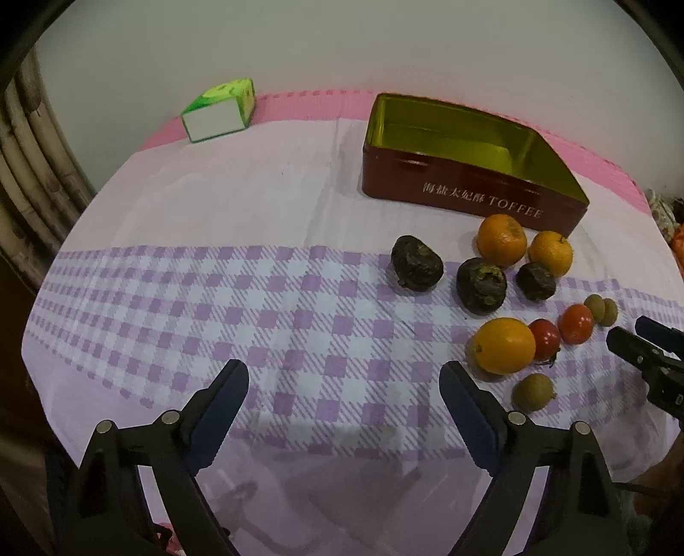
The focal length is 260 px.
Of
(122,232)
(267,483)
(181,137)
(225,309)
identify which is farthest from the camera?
(181,137)

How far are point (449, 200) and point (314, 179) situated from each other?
0.131 metres

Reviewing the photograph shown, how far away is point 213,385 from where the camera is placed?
0.276 feet

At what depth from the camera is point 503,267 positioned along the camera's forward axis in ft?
0.609

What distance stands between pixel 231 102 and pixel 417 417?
429mm

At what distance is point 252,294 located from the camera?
177 millimetres

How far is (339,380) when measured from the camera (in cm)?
14.6

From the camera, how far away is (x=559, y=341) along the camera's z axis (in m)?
0.130

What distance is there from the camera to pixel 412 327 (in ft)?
0.531

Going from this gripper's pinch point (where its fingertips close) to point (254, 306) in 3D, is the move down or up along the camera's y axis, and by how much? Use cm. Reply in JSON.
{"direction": "up", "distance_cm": 2.3}

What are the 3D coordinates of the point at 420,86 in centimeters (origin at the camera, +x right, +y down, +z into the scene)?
(14.8, -38.8, 37.8)

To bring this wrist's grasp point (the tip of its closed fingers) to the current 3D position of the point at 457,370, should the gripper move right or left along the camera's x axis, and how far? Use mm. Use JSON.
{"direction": "right", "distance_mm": 46}

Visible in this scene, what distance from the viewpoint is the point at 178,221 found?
22.2cm

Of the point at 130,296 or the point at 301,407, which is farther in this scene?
the point at 130,296

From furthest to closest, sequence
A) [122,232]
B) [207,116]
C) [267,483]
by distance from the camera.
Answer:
[207,116] → [122,232] → [267,483]

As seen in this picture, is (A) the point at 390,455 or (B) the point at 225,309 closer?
(A) the point at 390,455

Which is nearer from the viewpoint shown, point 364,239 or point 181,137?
point 364,239

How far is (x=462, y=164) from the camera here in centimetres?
17.7

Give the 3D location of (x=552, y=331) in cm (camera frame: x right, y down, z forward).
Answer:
(13.8, 2.8, 13.2)

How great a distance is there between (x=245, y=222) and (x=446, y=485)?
0.247 meters

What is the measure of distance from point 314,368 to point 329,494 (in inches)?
3.00

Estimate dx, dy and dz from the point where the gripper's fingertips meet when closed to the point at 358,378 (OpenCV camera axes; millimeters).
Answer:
(9, 17, 17)

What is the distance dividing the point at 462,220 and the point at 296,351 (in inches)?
7.00

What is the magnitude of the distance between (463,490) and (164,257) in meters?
0.289

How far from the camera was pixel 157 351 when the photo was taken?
0.154m

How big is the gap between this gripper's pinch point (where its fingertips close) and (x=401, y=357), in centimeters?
4.2

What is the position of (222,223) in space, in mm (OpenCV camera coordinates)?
(-110, -60, 216)
